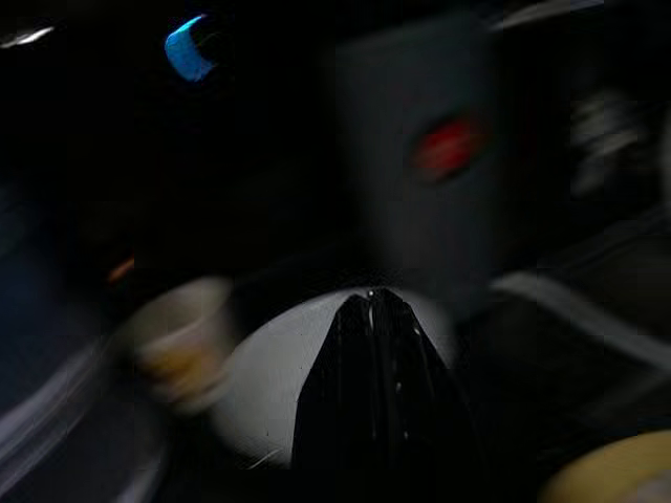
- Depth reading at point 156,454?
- Approximately 12.7 inches
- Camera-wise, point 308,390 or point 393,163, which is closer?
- Point 308,390
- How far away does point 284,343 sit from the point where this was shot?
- Approximately 13.9 inches
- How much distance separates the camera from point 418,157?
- Approximately 12.6 inches
